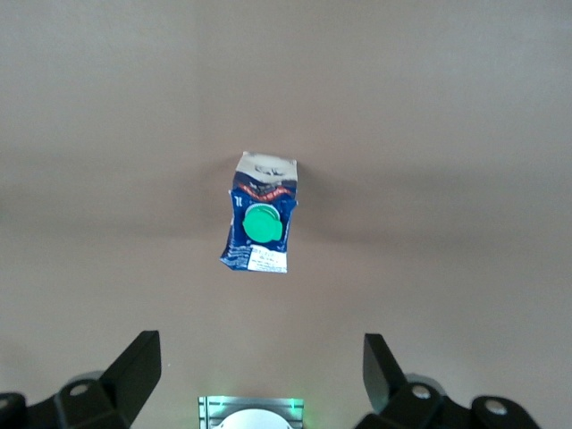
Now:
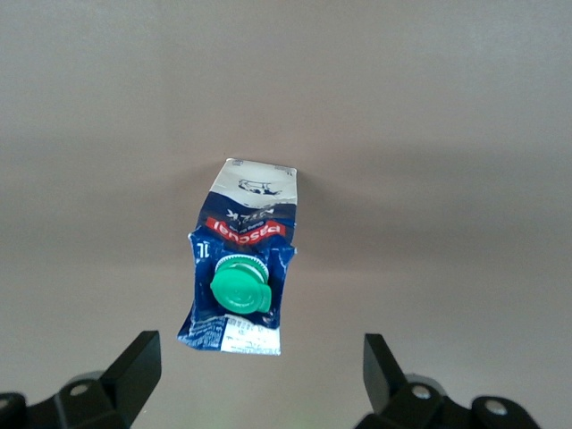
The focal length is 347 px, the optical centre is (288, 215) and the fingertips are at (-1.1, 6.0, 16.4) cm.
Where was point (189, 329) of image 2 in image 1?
[228, 253]
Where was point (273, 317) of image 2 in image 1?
[282, 245]
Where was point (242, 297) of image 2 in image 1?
[263, 230]
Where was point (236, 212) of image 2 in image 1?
[255, 184]
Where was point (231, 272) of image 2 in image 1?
[256, 213]
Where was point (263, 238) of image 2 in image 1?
[275, 196]
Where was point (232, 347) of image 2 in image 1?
[255, 266]
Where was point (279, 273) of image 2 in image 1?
[287, 215]
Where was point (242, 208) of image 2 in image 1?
[259, 183]
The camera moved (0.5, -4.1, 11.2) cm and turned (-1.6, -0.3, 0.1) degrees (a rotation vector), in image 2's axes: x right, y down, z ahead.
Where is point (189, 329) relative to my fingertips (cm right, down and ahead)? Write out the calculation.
Match in image 1: (228, 253)
Lens distortion: small
Without the rotation = (228, 253) rotated by (1.6, 0.3, -0.1) degrees = (230, 243)
Parallax in y = 243 − 329 = -86 px
Pixels from centre = 243 − 215 = 28 px
Depth = (focal length × move down − pixels from centre × move ahead) / parallax = (347 × (-4.1) − 28 × 11.2) / (-86) = (-1422.7 − 313.6) / (-86) = -1736.3 / (-86) = 20.2 cm
Right of the camera = (x − centre x) × depth / focal length = (189 − 288) × 20.2 / 347 = -5.8 cm
Down from the camera = (y − centre y) × depth / focal length = (329 − 215) × 20.2 / 347 = 6.6 cm
From the fingertips = (right, down, depth) − fingertips = (-5.8, 6.6, 20.2) − (-1.1, 6.0, 16.4) = (-4.7, 0.6, 3.8) cm
Is that point where the fingertips would close? no
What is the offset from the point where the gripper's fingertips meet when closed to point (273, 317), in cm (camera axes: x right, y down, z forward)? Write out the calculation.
Match in image 1: (282, 245)
Lens distortion: small
Without the rotation = (282, 245) rotated by (1.6, 0.3, -0.1) degrees = (284, 235)
Parallax in y = 235 − 317 = -82 px
Pixels from centre = 235 − 215 = 20 px
Depth = (focal length × move down − pixels from centre × move ahead) / parallax = (347 × (-4.1) − 20 × 11.2) / (-82) = (-1422.7 − 224) / (-82) = -1646.7 / (-82) = 20.1 cm
Right of the camera = (x − centre x) × depth / focal length = (273 − 288) × 20.1 / 347 = -0.9 cm
Down from the camera = (y − centre y) × depth / focal length = (317 − 215) × 20.1 / 347 = 5.9 cm
From the fingertips = (right, down, depth) − fingertips = (-0.9, 5.9, 20.1) − (-1.1, 6.0, 16.4) = (0.2, -0.1, 3.7) cm
Is that point where the fingertips would close? no
